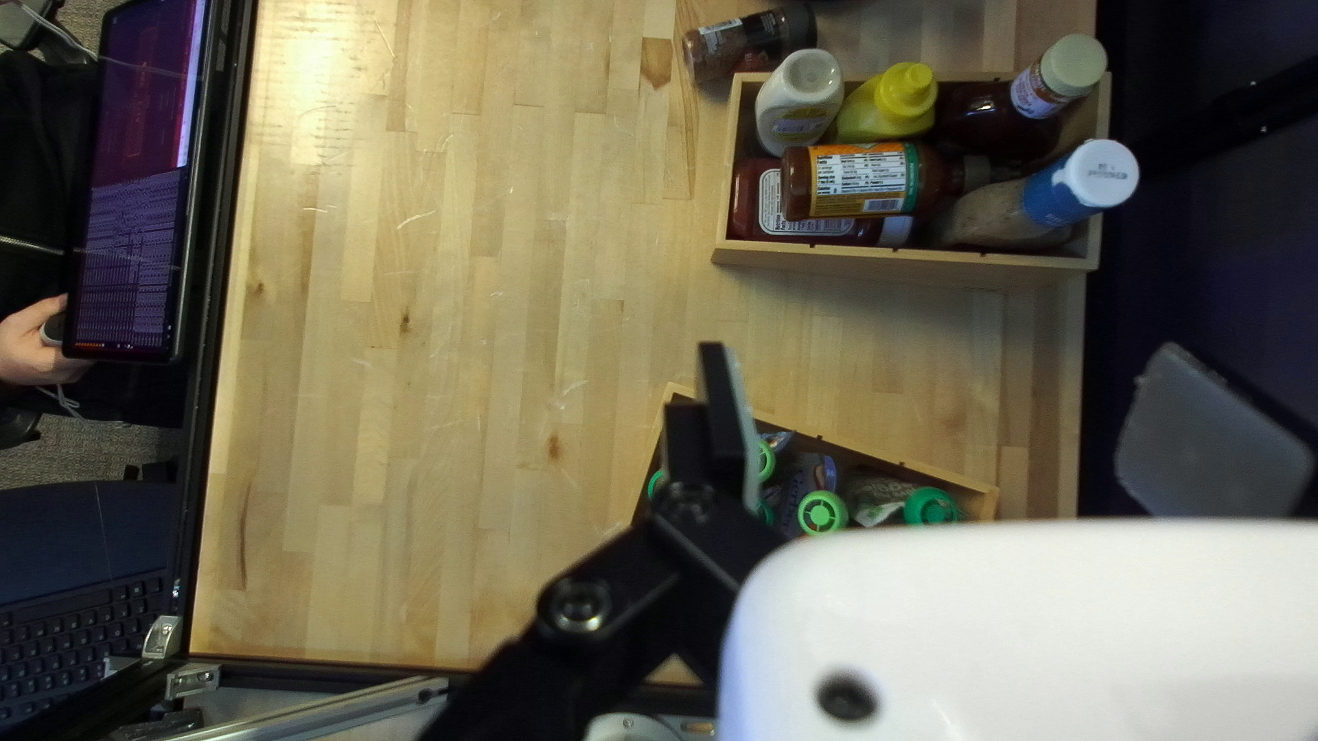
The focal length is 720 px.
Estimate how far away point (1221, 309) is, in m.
0.70
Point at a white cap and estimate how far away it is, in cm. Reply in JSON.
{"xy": [1100, 171], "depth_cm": 42.7}
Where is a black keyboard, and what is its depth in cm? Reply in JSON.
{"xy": [75, 628], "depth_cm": 80.2}
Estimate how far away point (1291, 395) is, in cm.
62.2
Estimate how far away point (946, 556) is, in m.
0.09
